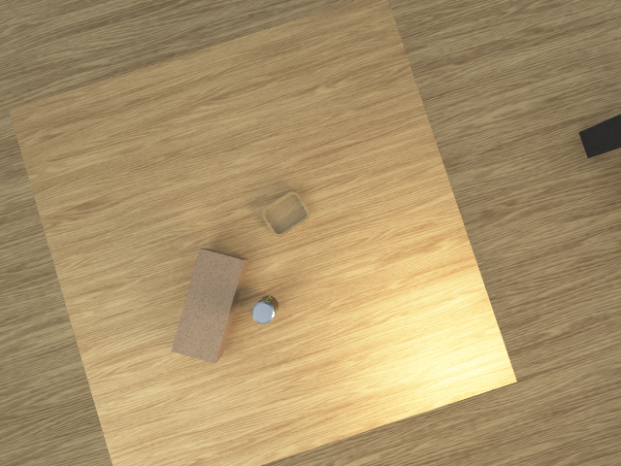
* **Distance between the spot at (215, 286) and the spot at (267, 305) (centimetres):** 14.3
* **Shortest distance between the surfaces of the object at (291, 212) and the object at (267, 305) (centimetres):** 15.7
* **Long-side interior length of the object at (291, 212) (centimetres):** 9.8
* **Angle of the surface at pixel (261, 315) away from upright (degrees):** 90
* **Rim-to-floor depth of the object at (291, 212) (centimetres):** 1.3
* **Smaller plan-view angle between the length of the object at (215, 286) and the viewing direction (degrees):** 15
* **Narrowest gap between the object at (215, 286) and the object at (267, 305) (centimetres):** 5.5
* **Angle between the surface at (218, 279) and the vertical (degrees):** 90
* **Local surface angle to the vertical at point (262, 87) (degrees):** 90
